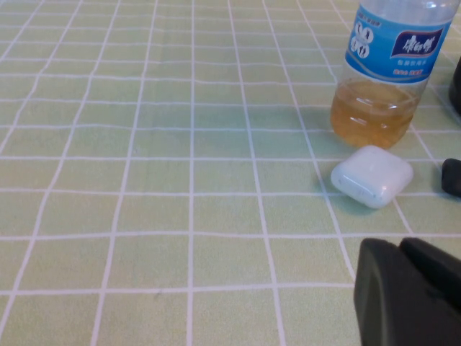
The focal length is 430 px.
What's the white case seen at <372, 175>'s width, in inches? 1.6 in
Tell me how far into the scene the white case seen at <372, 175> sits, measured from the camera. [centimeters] 29.3 cm
